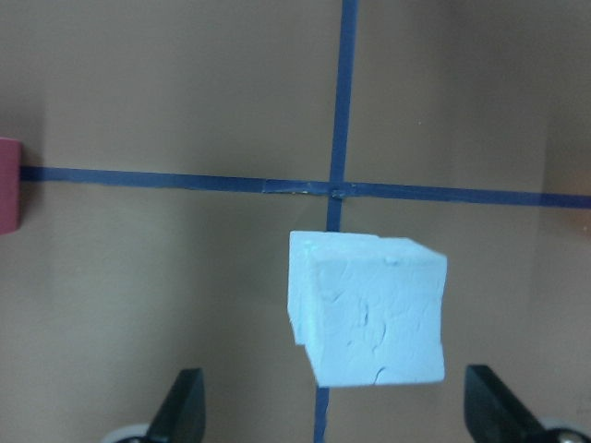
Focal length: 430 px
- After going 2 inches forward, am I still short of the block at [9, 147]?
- Yes
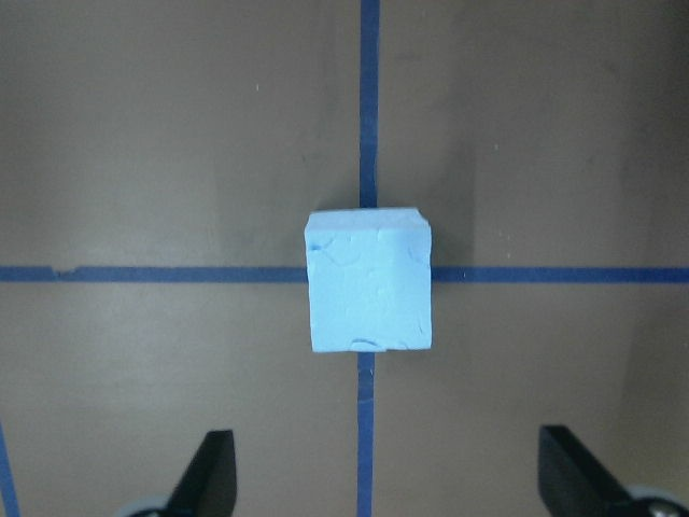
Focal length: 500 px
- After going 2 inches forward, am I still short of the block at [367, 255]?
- Yes
